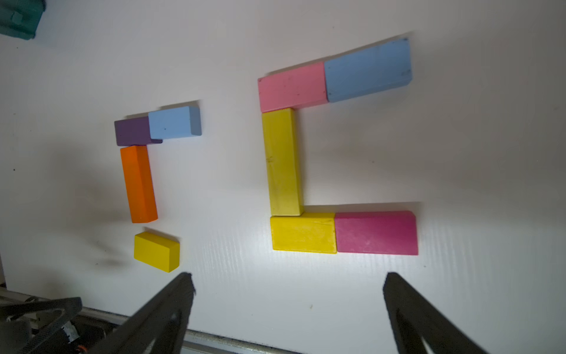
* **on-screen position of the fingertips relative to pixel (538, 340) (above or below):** above
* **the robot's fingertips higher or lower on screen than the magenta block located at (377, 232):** lower
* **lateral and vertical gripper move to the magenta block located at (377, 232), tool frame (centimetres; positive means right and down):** +7, +2
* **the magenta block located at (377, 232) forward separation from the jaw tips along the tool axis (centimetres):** 6
